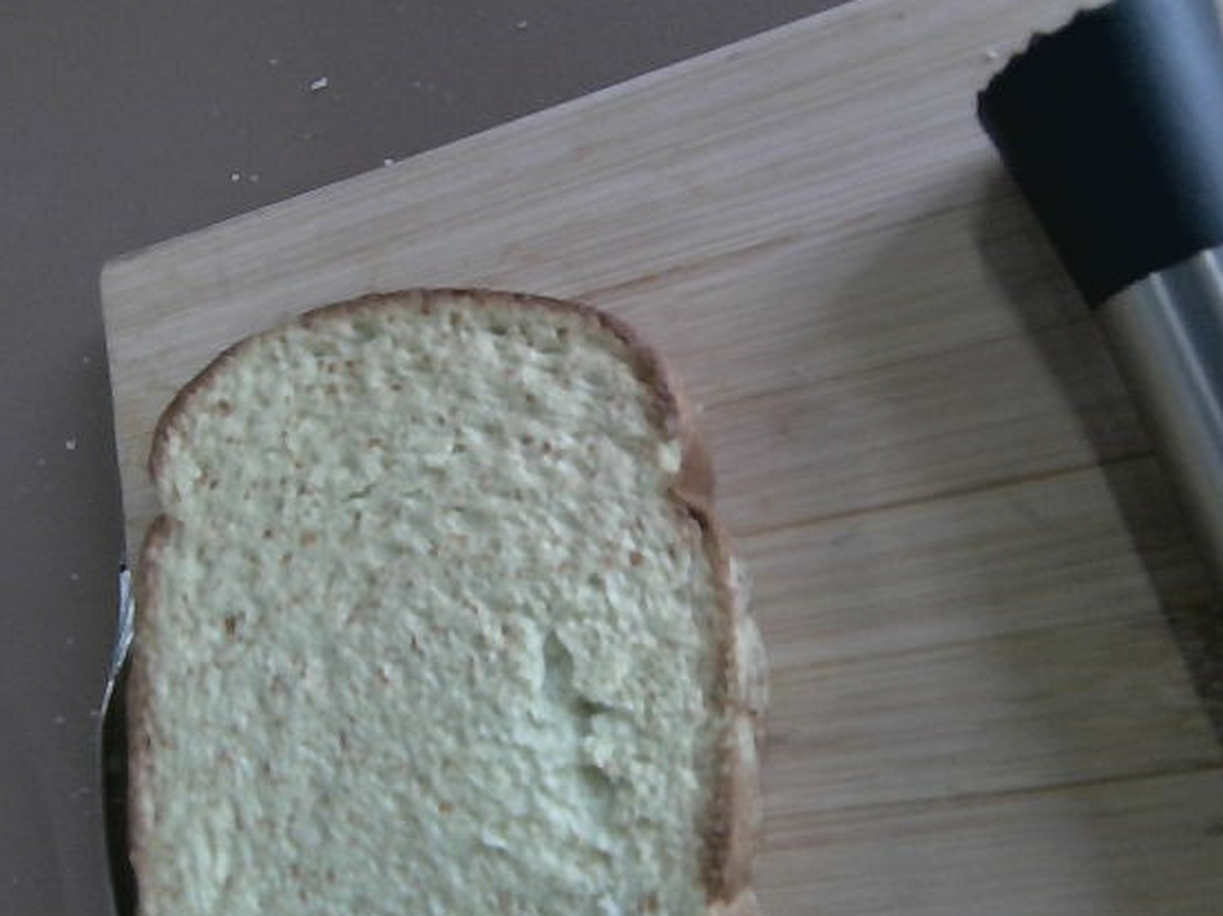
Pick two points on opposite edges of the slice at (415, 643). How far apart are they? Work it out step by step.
Physical size ≈ 11.3 cm
Opposite edges: (133, 643), (761, 643)
Size in the image = 761 - 133 = 628 px
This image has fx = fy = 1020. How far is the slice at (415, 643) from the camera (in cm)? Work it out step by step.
Distance = focal length * physical size / size in the image = 1020 * 11.3 / 628 = 18.4 cm
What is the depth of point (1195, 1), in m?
0.134
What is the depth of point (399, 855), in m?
0.164
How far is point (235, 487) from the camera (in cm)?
18.4
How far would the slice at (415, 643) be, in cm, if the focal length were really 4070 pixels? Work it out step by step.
Distance = focal length * physical size / size in the image = 4070 * 11.3 / 628 = 73.2 cm
